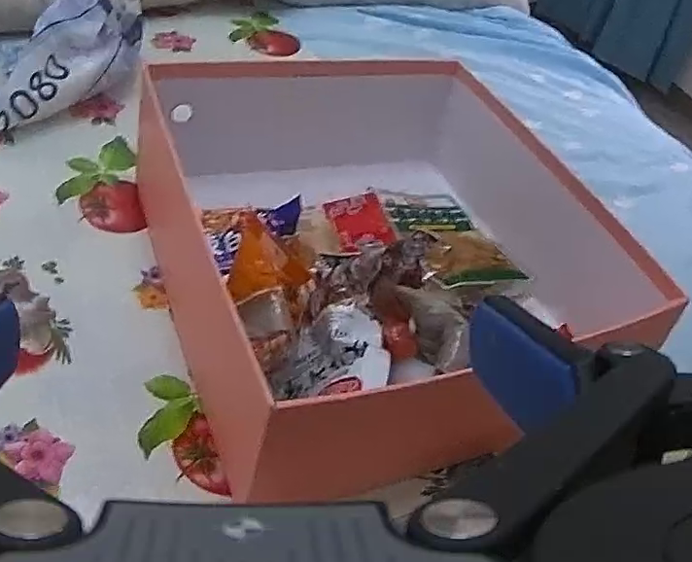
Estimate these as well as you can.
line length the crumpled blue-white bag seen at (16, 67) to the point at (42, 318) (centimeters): 25.5
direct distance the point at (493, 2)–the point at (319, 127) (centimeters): 57.0
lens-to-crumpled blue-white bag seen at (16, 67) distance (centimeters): 59.0
